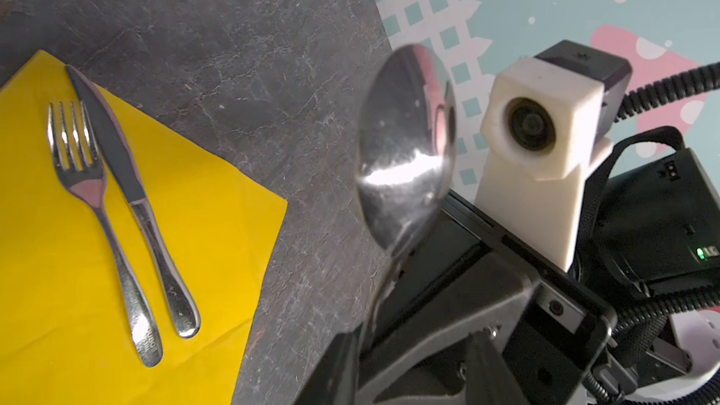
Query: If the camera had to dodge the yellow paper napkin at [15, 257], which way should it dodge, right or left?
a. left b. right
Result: b.
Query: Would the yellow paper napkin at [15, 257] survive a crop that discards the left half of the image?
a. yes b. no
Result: b.
